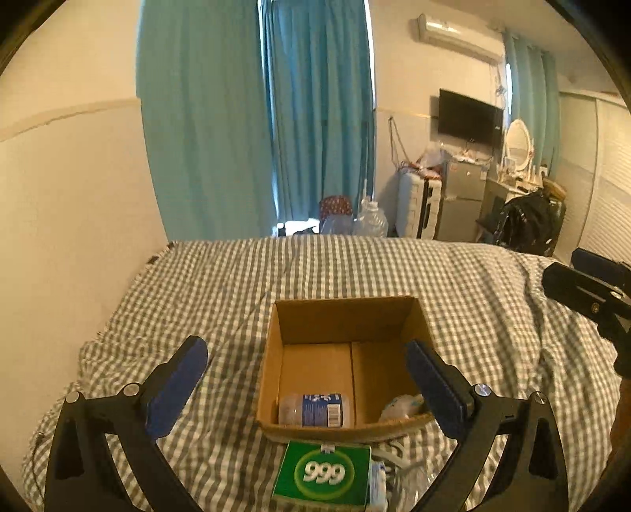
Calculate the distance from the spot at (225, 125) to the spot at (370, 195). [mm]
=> Looks like 1481 millimetres.
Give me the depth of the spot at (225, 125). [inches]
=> Roughly 44.9 inches.
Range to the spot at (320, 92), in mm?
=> 1759 millimetres or so.
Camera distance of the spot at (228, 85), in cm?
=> Maybe 106.7 centimetres.
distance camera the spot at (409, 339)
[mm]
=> I'd say 350 millimetres.
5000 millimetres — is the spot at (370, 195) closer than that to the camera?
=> Yes.
